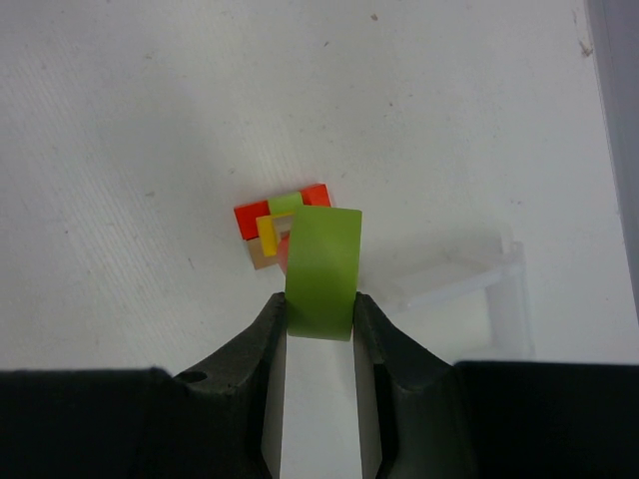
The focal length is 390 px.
- What's the distance to the green block from the camera position, in inches? Roughly is fine. Return JSON.
- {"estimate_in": 5}
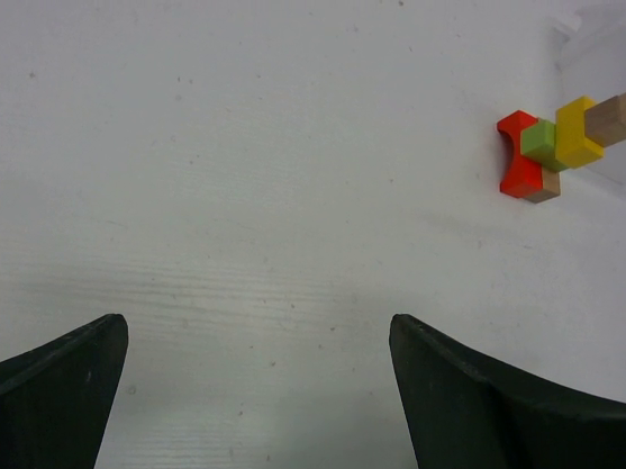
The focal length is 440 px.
- What's the distance to the tower near (558, 145) from the camera position, in inches? Roughly is fine. Return JSON.
- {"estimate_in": 15}
